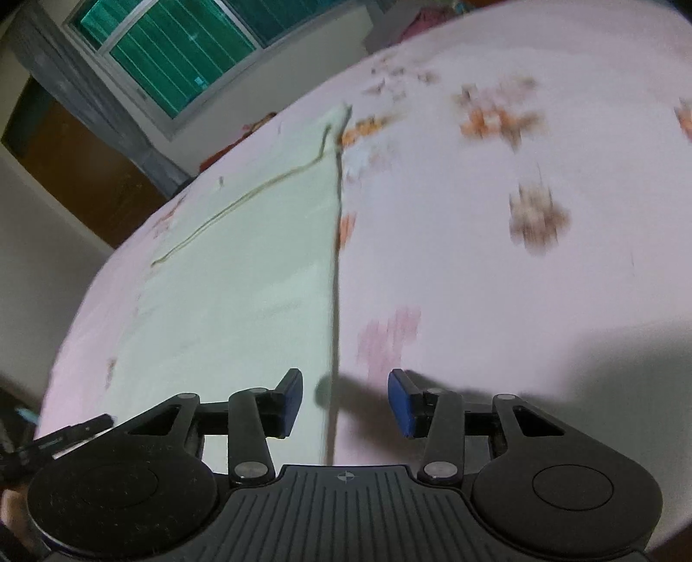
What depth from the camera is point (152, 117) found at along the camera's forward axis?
1676 mm

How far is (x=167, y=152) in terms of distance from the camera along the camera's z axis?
1.87 metres

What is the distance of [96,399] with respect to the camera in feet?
1.28

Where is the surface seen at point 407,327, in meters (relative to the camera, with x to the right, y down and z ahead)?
(0.034, 0.015, 0.179)

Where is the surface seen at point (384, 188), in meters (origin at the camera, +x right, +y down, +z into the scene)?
(0.034, -0.100, 0.276)

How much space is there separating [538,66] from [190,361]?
0.52 m

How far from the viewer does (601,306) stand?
0.389 ft

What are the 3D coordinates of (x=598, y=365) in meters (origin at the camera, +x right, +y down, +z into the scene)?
(0.110, 0.029, 0.108)

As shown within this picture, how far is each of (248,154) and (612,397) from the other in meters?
0.68

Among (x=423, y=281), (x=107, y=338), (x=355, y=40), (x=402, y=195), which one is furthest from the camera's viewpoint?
(x=355, y=40)

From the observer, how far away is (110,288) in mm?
672

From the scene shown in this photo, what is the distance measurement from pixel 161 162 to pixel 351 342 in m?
2.29

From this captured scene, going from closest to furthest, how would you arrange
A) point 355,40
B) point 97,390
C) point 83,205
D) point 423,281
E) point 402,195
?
point 423,281, point 402,195, point 97,390, point 355,40, point 83,205

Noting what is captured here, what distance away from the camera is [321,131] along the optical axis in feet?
1.48

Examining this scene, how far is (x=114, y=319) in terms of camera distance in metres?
0.52

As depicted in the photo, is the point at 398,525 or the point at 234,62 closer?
the point at 398,525

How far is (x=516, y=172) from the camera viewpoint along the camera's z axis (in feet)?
0.65

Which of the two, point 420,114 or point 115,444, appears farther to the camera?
point 420,114

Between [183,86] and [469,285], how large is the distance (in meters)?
2.34

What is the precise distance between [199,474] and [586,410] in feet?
0.46

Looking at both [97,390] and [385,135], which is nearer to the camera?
[385,135]

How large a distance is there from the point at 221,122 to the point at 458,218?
2173 millimetres

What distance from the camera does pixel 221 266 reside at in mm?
359
